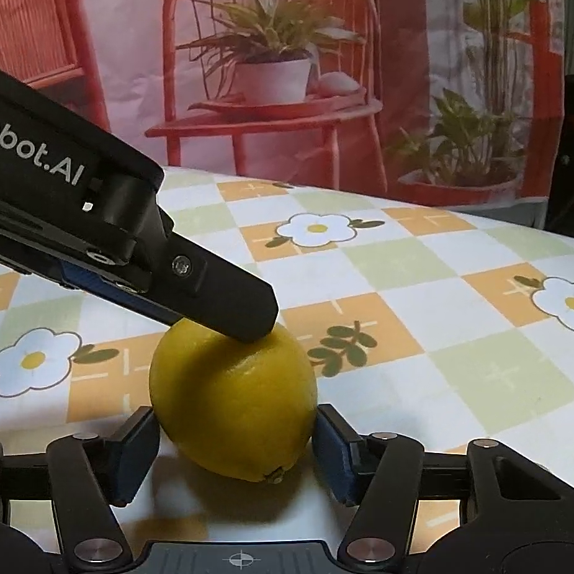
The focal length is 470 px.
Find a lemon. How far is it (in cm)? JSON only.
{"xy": [237, 405], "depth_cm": 12.1}
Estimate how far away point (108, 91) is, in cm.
74.1
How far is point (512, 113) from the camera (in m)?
0.831
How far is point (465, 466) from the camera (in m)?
0.084
